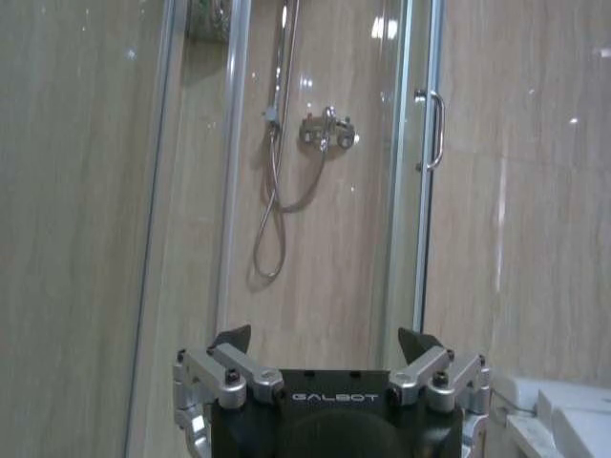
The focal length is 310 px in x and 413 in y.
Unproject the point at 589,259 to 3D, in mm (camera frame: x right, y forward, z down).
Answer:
(985, 1060, 64)

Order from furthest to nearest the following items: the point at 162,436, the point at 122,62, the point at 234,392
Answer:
1. the point at 162,436
2. the point at 122,62
3. the point at 234,392

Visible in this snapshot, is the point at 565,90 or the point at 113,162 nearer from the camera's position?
the point at 113,162

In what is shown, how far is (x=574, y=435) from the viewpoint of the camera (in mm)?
725

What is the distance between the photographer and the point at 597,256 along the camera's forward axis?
1.060 m

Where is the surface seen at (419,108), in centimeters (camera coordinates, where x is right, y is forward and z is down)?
(27.8, 75.4, -23.1)

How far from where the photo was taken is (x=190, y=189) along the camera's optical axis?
1086 millimetres

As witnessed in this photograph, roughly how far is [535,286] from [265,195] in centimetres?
96.1

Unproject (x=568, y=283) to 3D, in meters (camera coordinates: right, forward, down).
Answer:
(0.907, 1.054, 0.127)

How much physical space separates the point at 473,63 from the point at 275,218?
2.710 ft

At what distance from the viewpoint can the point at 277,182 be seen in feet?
3.563

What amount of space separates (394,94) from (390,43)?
0.156 meters

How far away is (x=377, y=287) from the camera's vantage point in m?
1.050

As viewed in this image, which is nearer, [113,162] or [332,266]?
[113,162]

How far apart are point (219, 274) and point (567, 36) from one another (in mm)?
1396

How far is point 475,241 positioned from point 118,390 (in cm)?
115.8

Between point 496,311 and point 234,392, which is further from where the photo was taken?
point 496,311

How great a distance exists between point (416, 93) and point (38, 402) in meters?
0.943

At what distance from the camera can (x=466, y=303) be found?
1056mm

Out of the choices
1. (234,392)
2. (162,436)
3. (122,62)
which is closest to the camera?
(234,392)

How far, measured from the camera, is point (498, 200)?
1083 millimetres

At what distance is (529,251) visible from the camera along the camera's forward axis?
1.067 metres

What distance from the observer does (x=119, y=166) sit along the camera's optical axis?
2.606 feet
